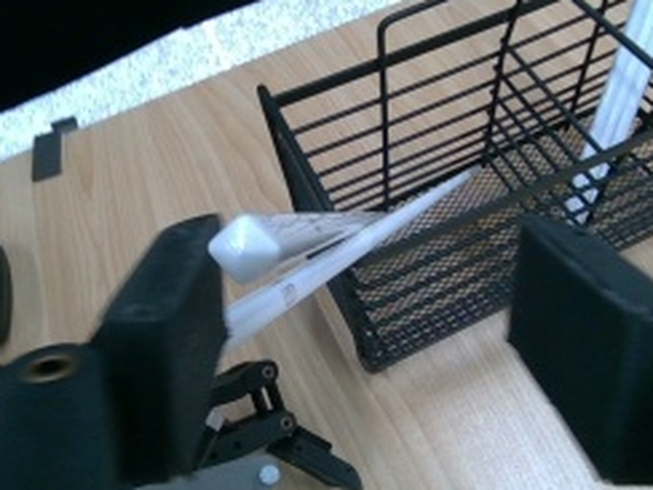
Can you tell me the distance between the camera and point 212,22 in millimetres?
1496

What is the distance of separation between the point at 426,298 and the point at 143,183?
0.20m

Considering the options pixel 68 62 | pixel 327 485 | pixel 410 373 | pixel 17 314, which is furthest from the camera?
pixel 68 62

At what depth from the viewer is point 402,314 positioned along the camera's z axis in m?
0.28

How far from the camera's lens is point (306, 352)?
307 mm

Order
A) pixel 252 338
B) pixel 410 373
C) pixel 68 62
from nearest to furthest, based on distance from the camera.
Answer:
1. pixel 410 373
2. pixel 252 338
3. pixel 68 62

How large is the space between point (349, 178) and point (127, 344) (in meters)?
0.30

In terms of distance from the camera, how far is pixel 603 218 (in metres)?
0.31

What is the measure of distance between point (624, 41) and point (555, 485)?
7.23 inches

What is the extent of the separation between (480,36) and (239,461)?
0.34 metres

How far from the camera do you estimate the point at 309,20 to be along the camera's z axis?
141.8 centimetres

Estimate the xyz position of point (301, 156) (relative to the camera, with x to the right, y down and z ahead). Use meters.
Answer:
(-0.008, -0.028, 0.186)

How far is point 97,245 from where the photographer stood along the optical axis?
0.36 meters

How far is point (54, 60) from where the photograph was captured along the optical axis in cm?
116.0

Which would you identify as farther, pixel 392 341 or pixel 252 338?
pixel 252 338

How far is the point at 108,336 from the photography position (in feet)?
0.23

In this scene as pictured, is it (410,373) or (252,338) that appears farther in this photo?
(252,338)

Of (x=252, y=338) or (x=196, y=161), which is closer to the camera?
(x=252, y=338)

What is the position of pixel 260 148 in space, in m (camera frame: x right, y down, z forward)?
(-0.044, -0.065, 0.388)

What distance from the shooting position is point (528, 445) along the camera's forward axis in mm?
267

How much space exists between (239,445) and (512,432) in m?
0.13

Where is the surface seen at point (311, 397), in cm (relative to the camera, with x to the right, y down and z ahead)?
(-0.7, 7.6, 29.3)

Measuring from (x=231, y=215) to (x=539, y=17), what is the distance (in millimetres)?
269
